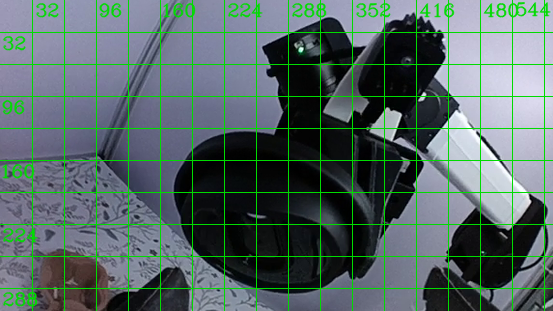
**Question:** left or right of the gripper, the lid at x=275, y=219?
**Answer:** That's left.

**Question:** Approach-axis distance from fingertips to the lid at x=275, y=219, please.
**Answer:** 2.3 cm from the fingertips.

